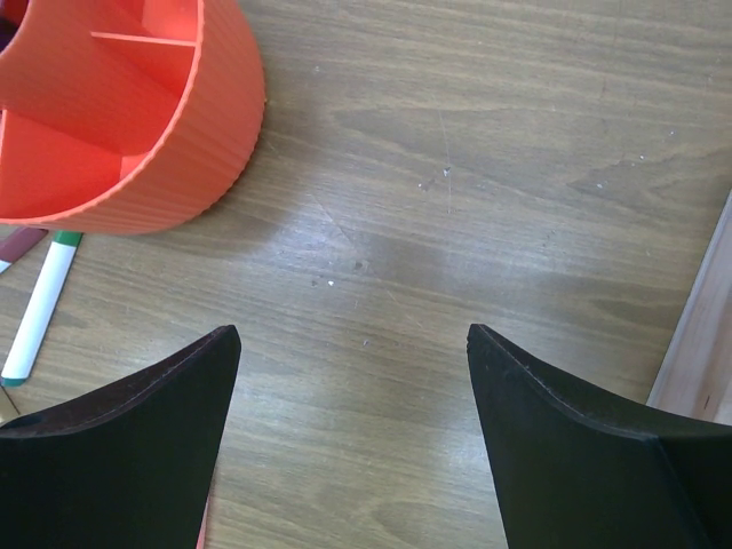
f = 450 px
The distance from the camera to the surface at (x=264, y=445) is 258 millimetres.
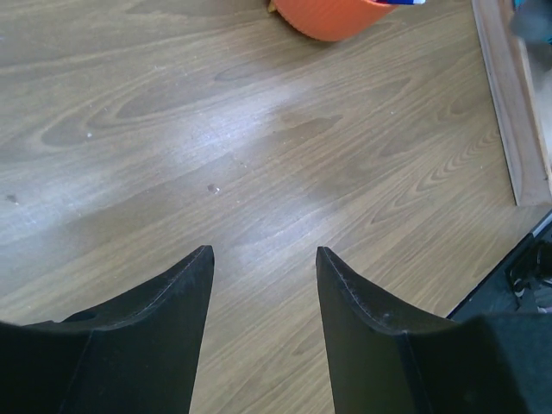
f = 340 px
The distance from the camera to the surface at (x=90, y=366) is 53 millimetres.
